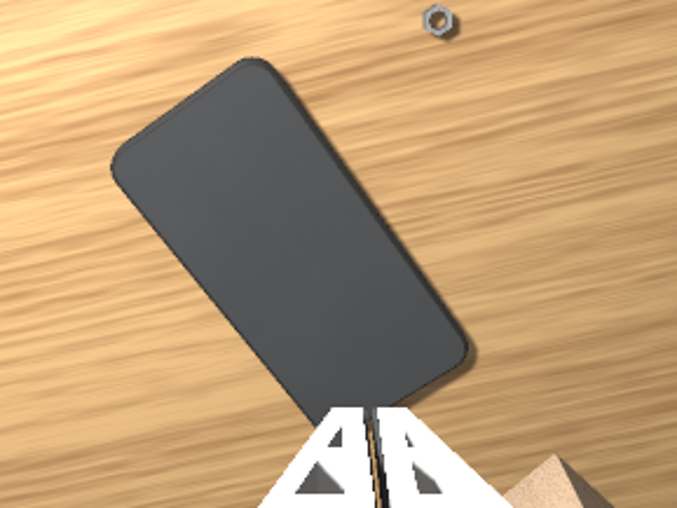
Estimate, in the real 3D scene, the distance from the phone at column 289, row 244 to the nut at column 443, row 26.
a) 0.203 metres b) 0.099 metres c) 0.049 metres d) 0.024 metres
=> b
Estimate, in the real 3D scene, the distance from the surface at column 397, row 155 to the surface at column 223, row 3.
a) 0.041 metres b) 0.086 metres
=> b
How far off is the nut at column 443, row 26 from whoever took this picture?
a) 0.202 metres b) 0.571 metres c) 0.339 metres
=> c
